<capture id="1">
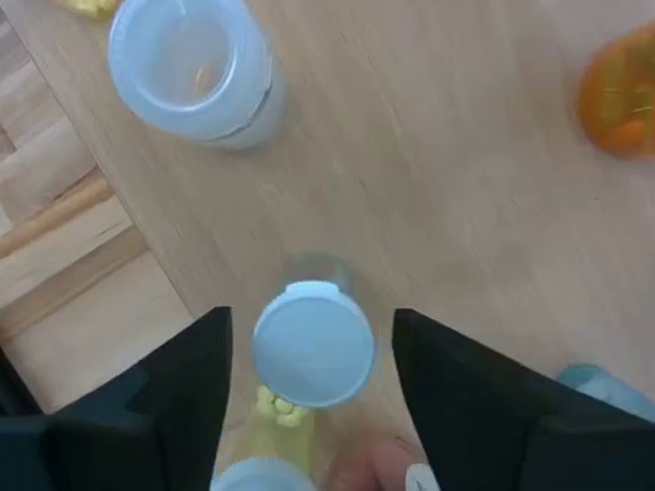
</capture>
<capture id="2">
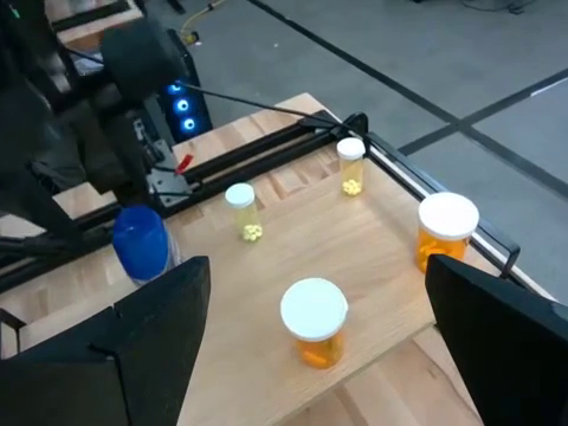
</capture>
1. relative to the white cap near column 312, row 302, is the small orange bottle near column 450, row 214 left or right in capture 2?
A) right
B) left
A
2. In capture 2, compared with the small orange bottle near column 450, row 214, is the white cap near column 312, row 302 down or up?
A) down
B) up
A
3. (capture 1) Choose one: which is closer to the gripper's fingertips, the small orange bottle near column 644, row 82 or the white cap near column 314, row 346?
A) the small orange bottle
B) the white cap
B
